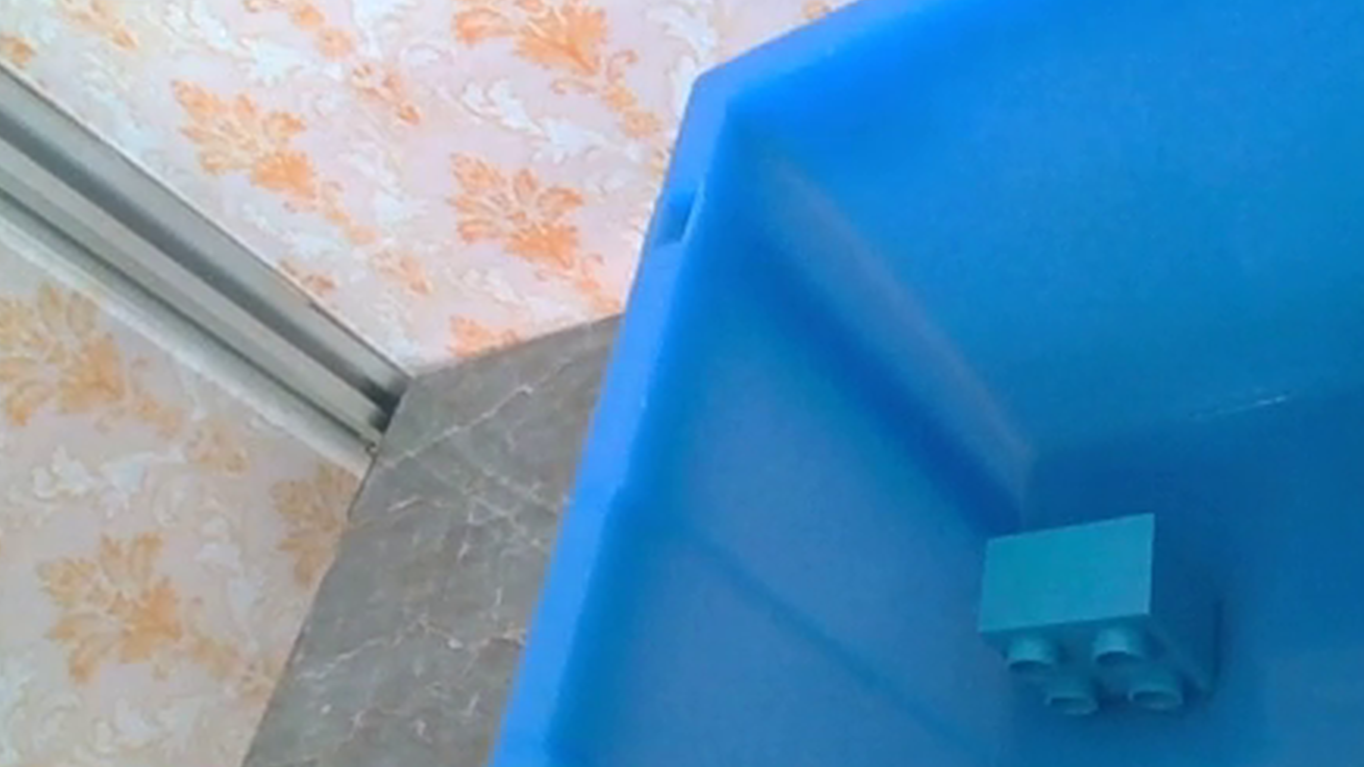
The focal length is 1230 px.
The light blue lego at pixel column 1096, row 621 is at a depth of 20.2 cm.
To grasp the light blue lego at pixel column 1096, row 621, the gripper must open about 4.3 cm.
